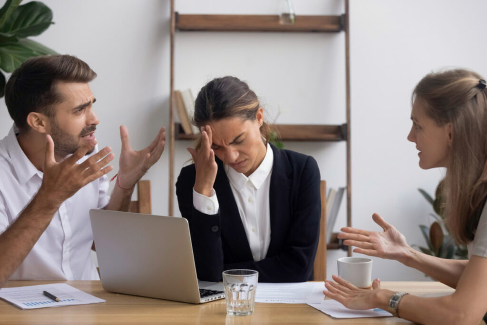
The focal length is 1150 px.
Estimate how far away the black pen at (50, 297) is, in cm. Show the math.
Edge pixels: (42, 291), (60, 301)
True size across the line of sight ≈ 4.9 cm
Apparent size = √((60 − 42)² + (301 − 291)²) = 21 px
Depth = focal length × true size ÷ apparent size = 1150 × 4.9 ÷ 21 = 268.3 cm
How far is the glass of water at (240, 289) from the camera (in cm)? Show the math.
Edge pixels: (240, 269), (240, 315)
True size across the line of sight ≈ 10.9 cm
Apparent size = 315 − 269 = 46 px
Depth = focal length × true size ÷ apparent size = 1150 × 10.9 ÷ 46 = 272.5 cm
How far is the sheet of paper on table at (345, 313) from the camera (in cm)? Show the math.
Edge pixels: (308, 303), (380, 317)
True size across the line of sight ≈ 17.4 cm
Apparent size = √((380 − 308)² + (317 − 303)²) = 73 px
Depth = focal length × true size ÷ apparent size = 1150 × 17.4 ÷ 73 = 274.1 cm
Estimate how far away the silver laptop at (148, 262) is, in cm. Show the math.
Edge pixels: (98, 272), (223, 285)
True size across the line of sight ≈ 30.8 cm
Apparent size = √((223 − 98)² + (285 − 272)²) = 126 px
Depth = focal length × true size ÷ apparent size = 1150 × 30.8 ÷ 126 = 281.1 cm
